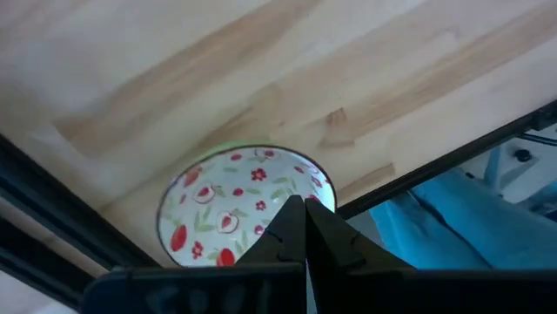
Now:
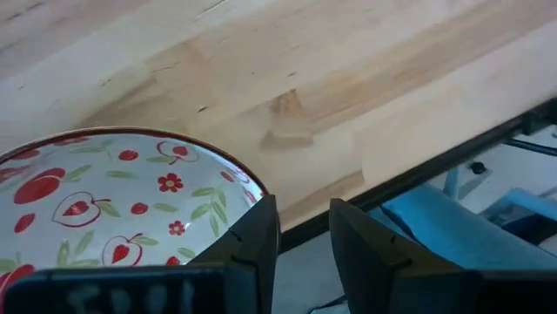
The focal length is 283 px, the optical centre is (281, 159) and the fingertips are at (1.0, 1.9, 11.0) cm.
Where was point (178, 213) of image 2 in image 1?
[262, 195]
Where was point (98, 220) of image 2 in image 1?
[214, 199]
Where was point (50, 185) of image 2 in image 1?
[194, 176]
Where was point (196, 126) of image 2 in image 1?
[275, 135]
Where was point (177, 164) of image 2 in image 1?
[265, 162]
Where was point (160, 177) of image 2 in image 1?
[253, 171]
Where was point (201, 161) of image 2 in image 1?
[281, 159]
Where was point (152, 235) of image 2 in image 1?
[245, 210]
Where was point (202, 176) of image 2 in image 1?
[279, 170]
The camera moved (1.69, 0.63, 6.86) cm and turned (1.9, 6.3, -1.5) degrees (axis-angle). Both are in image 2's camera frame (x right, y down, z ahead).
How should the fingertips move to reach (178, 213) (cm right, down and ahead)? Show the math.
Same point in image 1: (262, 195)
Lens distortion: small
Without the rotation = (262, 195) rotated by (-1.9, -6.3, 1.5) degrees = (229, 204)
Parallax in x = 229 - 178 = 51 px
Pixels from centre = 229 - 281 = -52 px
Depth = (focal length * move right - pixels from centre * move ahead) / parallax = (283 * 1.69 - (-52) * 6.86) / 51 = (478.27 - (-356.72)) / 51 = 834.99 / 51 = 16.4 cm
Right of the camera = (x - centre x) * depth / focal length = (178 - 281) * 16.4 / 283 = -6.0 cm
Down from the camera = (y - centre y) * depth / focal length = (213 - 159) * 16.4 / 283 = 3.1 cm
Offset = (right, down, depth) - fingertips = (-6.0, 3.1, 16.4) - (1.0, 1.9, 11.0) = (-7.0, 1.2, 5.4) cm
Would the fingertips close on that exact spot? no
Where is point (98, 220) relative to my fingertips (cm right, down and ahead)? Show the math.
Same point in image 1: (214, 199)
Lens distortion: small
Without the rotation = (214, 199) rotated by (-1.9, -6.3, 1.5) degrees = (178, 208)
Parallax in x = 178 - 98 = 80 px
Pixels from centre = 178 - 281 = -103 px
Depth = (focal length * move right - pixels from centre * move ahead) / parallax = (283 * 1.69 - (-103) * 6.86) / 80 = (478.27 - (-706.58)) / 80 = 1184.85 / 80 = 14.8 cm
Right of the camera = (x - centre x) * depth / focal length = (98 - 281) * 14.8 / 283 = -9.6 cm
Down from the camera = (y - centre y) * depth / focal length = (220 - 159) * 14.8 / 283 = 3.2 cm
Offset = (right, down, depth) - fingertips = (-9.6, 3.2, 14.8) - (1.0, 1.9, 11.0) = (-10.6, 1.3, 3.8) cm
Would the fingertips close on that exact spot? no
